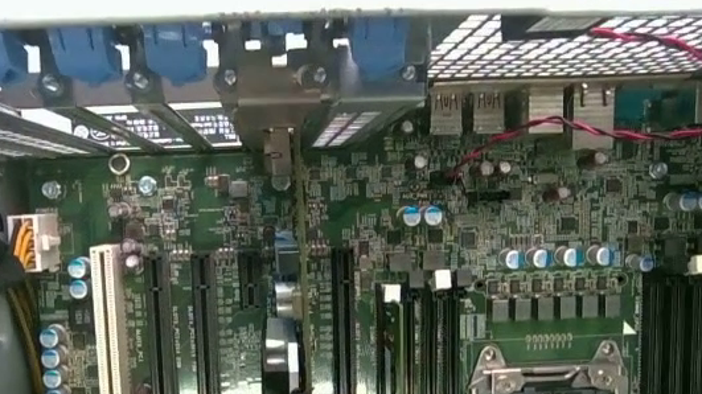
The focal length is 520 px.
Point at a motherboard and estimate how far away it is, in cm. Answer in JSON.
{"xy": [454, 300], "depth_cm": 22.8}
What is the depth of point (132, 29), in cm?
11.1
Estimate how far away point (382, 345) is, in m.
0.235
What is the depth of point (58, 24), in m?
0.079
